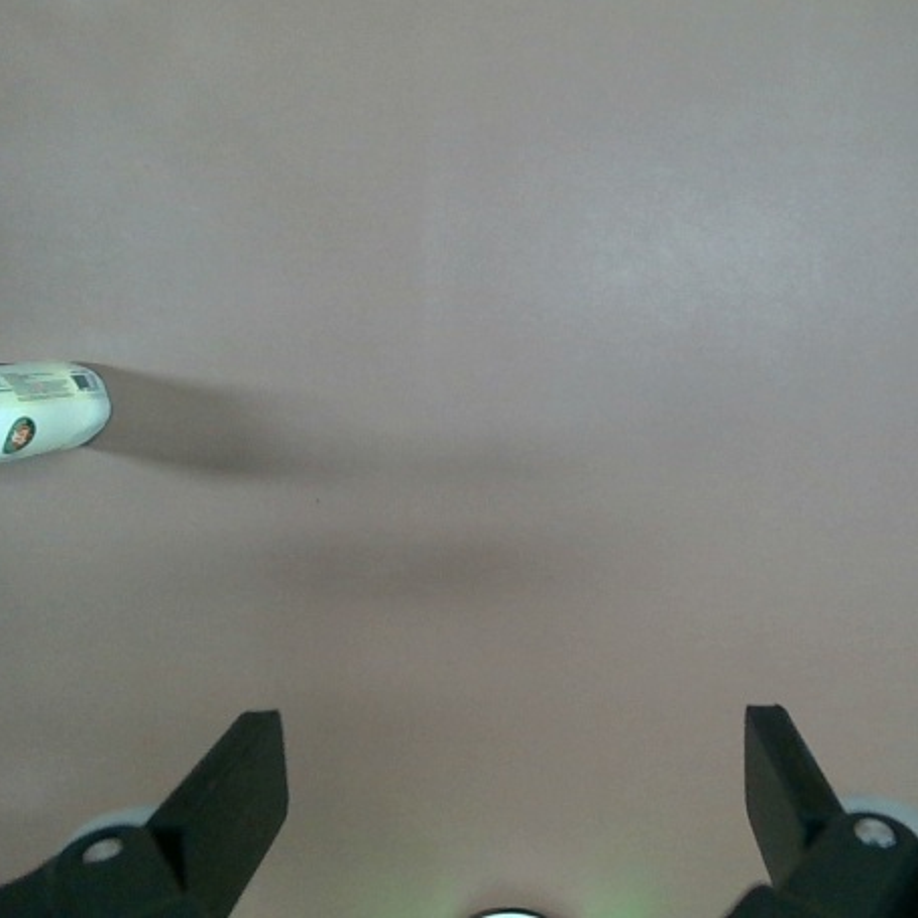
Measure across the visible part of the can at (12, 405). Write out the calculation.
True size ≈ 7.0 cm
Edges: (11, 365), (14, 459)
Size in the image = √((14 - 11)² + (459 - 365)²) = 94 px
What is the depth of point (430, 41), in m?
0.62
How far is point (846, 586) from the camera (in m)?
0.68
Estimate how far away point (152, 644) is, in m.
0.69
